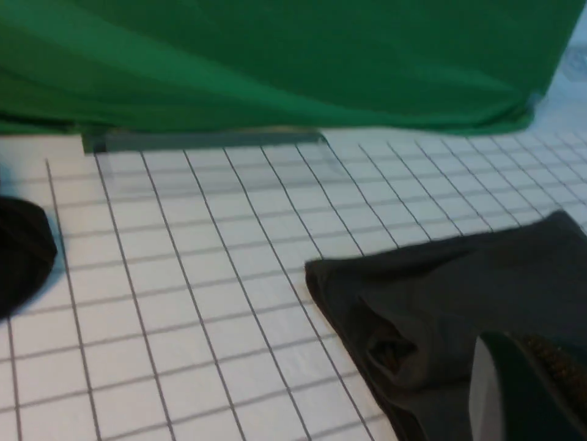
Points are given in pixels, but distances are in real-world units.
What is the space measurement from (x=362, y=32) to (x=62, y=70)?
31.4cm

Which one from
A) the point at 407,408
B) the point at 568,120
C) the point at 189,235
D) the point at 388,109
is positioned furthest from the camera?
the point at 568,120

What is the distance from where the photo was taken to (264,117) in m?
0.644

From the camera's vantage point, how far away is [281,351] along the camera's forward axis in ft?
1.497

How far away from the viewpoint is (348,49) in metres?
0.628

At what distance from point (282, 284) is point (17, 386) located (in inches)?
8.81

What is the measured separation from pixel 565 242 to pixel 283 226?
0.967 ft

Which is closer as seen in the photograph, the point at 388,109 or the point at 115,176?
the point at 115,176

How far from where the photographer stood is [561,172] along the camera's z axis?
0.785 metres

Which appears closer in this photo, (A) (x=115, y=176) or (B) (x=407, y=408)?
(B) (x=407, y=408)

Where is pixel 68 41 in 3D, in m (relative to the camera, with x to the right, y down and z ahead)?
(-0.201, -0.160, 0.508)

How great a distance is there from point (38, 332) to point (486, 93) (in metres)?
0.622

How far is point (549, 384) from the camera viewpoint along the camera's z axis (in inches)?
3.68

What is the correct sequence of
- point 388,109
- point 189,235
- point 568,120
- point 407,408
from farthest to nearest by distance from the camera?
point 568,120 > point 388,109 > point 189,235 > point 407,408

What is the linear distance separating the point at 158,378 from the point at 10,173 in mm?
255

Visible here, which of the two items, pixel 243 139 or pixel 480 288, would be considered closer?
pixel 480 288

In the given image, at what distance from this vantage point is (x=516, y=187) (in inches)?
28.60

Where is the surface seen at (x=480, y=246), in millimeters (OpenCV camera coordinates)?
(192, 27, 559)

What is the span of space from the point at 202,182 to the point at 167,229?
0.082 m

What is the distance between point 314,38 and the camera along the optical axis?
60.3 cm

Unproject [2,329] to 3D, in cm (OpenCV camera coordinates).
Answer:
(-21.3, 8.0, 41.4)

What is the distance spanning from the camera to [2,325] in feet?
1.366

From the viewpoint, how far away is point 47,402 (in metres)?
0.383
